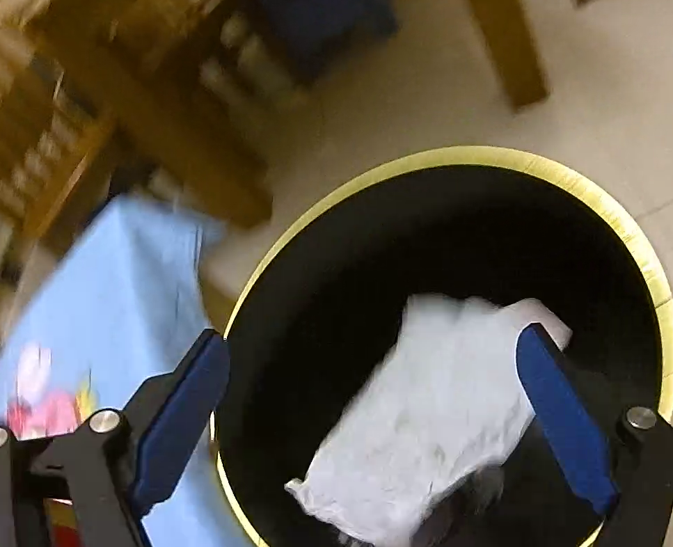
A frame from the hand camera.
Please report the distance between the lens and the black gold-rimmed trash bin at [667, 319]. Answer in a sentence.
The black gold-rimmed trash bin at [667, 319] is at a depth of 0.131m.
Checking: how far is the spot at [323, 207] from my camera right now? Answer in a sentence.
From where the picture was taken, the spot at [323, 207] is about 0.273m away.
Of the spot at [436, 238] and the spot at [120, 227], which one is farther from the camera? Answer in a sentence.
For the spot at [120, 227] versus the spot at [436, 238], the deeper object is the spot at [120, 227].
